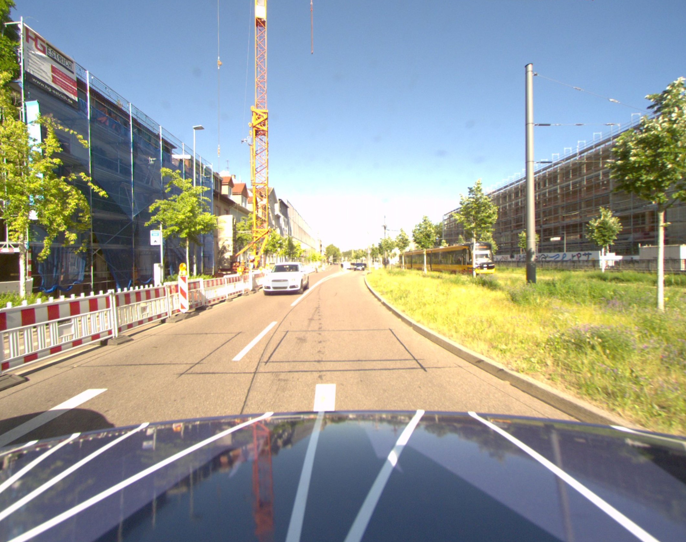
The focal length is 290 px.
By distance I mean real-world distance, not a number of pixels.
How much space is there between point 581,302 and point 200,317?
11.6 m

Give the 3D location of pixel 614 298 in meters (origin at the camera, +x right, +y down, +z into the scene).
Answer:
(7.48, 0.75, 8.76)

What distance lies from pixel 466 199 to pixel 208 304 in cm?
1499

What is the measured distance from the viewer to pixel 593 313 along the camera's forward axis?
285 inches

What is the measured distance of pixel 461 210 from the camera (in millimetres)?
17628

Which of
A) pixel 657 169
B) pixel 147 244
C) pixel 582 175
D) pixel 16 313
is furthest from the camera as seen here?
pixel 582 175

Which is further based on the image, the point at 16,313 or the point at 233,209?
the point at 233,209

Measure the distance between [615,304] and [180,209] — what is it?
1703 cm

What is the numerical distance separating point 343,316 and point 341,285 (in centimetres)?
1080

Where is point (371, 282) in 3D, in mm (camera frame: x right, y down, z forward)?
(1782, 774, 19761)

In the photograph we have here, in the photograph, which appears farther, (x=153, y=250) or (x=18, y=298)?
(x=153, y=250)

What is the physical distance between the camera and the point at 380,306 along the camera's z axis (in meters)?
10.4

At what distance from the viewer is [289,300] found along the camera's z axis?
1307 cm

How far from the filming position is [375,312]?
365 inches

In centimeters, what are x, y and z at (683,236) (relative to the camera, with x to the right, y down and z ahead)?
(4111, -422, 3886)

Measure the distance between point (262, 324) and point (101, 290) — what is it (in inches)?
474

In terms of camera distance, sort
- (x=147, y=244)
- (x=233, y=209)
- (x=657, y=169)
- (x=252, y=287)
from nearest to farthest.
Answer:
(x=657, y=169)
(x=252, y=287)
(x=147, y=244)
(x=233, y=209)

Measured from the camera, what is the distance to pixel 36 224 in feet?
25.6

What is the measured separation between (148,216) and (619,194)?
68.3 feet

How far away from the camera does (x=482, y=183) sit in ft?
57.0

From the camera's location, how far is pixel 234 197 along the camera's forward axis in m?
37.7

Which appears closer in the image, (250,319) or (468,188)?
(250,319)

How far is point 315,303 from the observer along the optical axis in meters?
11.6
